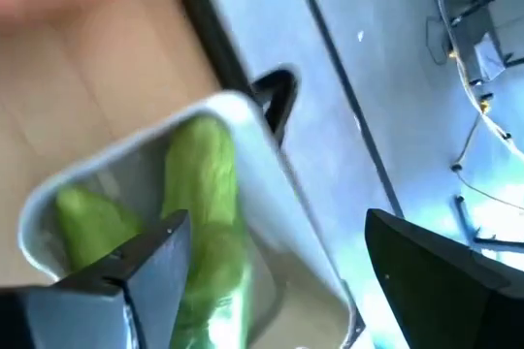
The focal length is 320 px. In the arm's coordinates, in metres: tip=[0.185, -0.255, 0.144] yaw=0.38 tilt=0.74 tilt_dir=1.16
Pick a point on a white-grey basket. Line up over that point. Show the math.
White-grey basket: at (257, 126)
Spot straight below the gripper: (151, 220)
Error right in the image ~ 0.038 m
Error up in the image ~ 0.058 m
Image right, in the arm's axes = (cos(yaw), sin(yaw)) = (cos(0.38), sin(0.38)) = (0.929, 0.371)
Image up, in the arm's axes = (-sin(yaw), cos(yaw)) = (-0.371, 0.929)
Move = error right * image right + error up * image up = 0.038 * (0.929, 0.371) + 0.058 * (-0.371, 0.929) = (0.014, 0.068) m
Target = tip + move = (0.185, -0.255) + (0.014, 0.068) = (0.199, -0.187) m
Distance to move = sqrt(0.014**2 + 0.068**2) = 0.069 m
Lined up before moving (within 0.02 m)? 0.069 >= 0.02, so no
